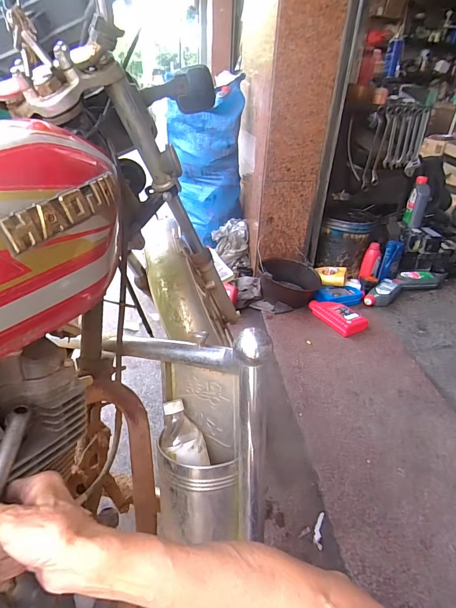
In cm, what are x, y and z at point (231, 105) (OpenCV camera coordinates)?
(1.7, -87.4, 151.3)

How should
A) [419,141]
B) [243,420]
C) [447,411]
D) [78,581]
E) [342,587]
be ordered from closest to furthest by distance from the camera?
[78,581] < [342,587] < [243,420] < [447,411] < [419,141]

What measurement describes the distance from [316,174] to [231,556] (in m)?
1.39

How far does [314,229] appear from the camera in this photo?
155.9 centimetres

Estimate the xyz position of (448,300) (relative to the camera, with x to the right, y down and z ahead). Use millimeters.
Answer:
(1036, -18, 1608)

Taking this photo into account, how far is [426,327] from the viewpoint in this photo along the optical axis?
4.696ft

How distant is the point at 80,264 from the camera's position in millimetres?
351

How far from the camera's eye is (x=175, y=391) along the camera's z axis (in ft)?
1.86

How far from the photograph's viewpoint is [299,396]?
1089 mm

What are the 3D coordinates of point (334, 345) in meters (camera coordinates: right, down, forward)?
(0.404, 0.159, 1.302)

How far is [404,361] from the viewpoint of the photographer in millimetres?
1258

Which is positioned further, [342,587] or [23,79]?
[23,79]

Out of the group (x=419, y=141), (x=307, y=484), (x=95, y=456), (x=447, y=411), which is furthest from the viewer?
(x=419, y=141)

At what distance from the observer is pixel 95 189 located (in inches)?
13.78

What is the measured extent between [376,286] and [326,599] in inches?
57.74

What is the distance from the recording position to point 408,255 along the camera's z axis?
1703mm

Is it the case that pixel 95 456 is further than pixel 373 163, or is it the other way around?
pixel 373 163

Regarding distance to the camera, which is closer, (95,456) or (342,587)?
(342,587)

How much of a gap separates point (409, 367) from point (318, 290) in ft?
1.59

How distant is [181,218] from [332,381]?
77.8cm

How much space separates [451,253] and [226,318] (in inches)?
51.99

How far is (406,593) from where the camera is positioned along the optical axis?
0.66 metres

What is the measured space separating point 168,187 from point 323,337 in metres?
0.94
